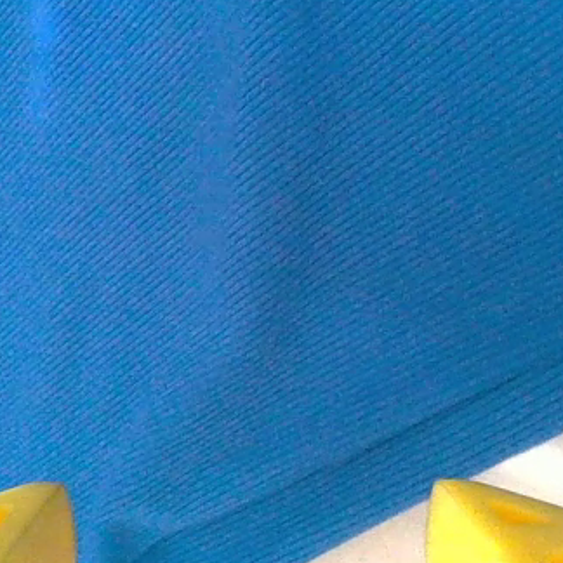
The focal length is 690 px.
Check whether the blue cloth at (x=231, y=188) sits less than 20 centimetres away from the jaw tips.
Yep.
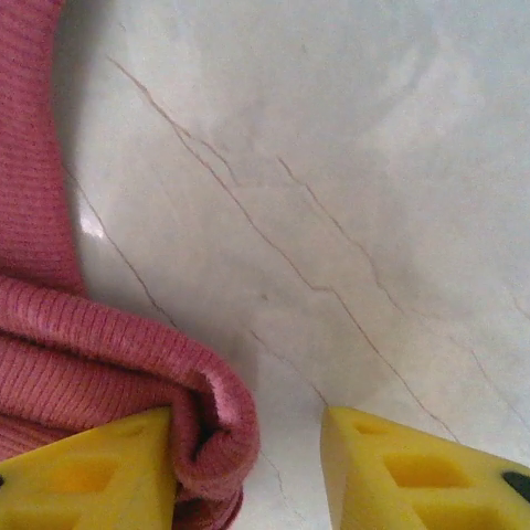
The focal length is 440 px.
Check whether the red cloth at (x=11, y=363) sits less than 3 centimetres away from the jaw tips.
Nope.
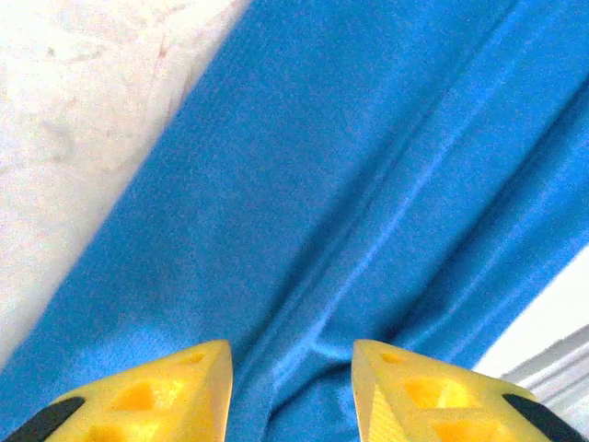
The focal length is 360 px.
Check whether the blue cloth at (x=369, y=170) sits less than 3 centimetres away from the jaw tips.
Nope.
